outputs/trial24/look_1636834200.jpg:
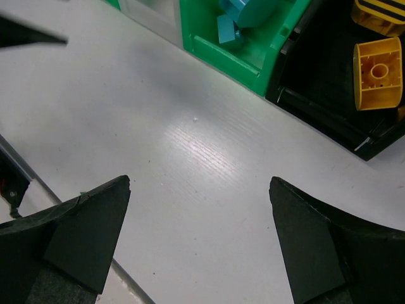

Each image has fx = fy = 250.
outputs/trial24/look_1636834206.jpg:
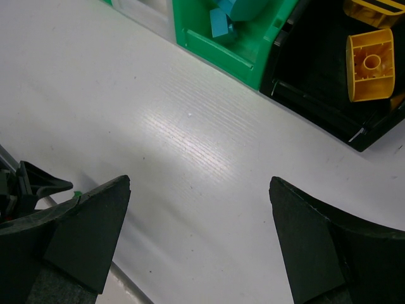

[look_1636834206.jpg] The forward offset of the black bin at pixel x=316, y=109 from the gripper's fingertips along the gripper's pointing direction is 4 inches.
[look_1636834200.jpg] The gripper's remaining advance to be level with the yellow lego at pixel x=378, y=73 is 5 inches.
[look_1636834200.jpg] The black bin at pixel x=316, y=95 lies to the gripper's right.
